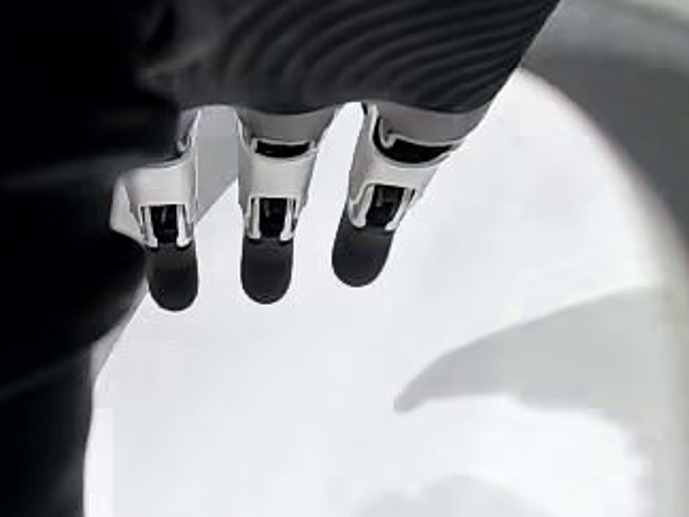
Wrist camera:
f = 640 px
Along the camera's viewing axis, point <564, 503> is 16.2 cm out.
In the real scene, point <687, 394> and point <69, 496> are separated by 14.5 cm, point to point.
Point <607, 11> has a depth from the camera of 30.9 cm.
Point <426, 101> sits 9.0 cm from the camera.
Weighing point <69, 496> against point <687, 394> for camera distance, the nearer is point <69, 496>.
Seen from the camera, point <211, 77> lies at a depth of 7.6 cm.
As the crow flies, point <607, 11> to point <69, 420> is 30.8 cm.
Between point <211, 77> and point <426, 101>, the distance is 2.9 cm.
